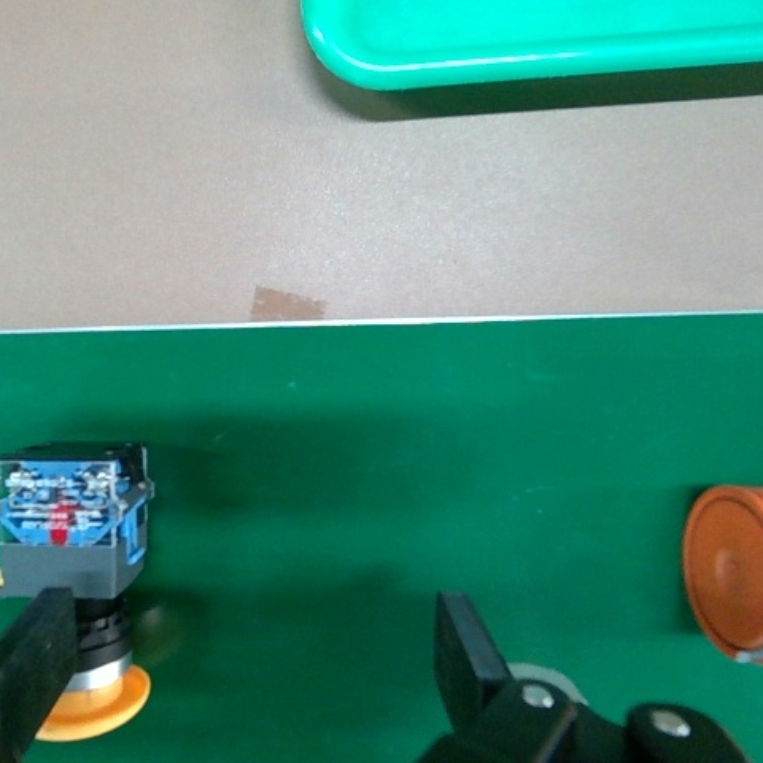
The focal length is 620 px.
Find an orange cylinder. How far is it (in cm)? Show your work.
Position in the image: (744, 544)
Opposite edges: (744, 487), (744, 662)
Span in the image = 662 - 487 = 175 px
Real span ≈ 4.4 cm
Distance from the camera = focal length * real span / span in the image = 620 * 4.4 / 175 = 15.6 cm
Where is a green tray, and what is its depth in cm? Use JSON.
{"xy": [377, 43], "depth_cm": 23.6}
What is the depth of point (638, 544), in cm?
18.1
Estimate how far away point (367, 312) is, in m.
0.25
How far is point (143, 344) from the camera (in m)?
0.18
